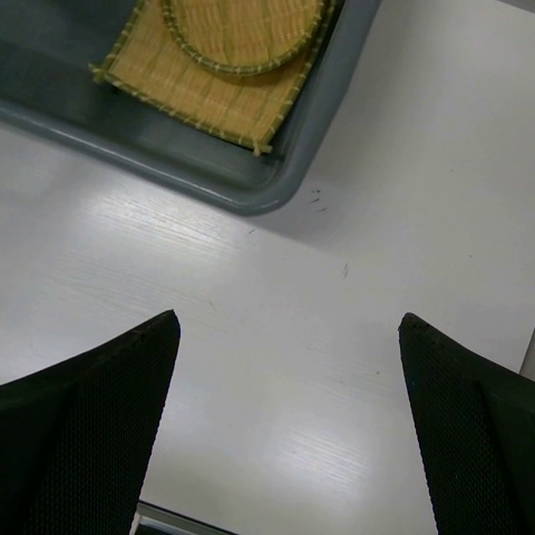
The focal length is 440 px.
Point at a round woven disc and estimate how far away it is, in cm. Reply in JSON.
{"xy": [242, 38], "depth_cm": 47.4}
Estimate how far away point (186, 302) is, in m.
0.510
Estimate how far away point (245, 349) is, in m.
0.510
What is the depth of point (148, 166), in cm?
36.4
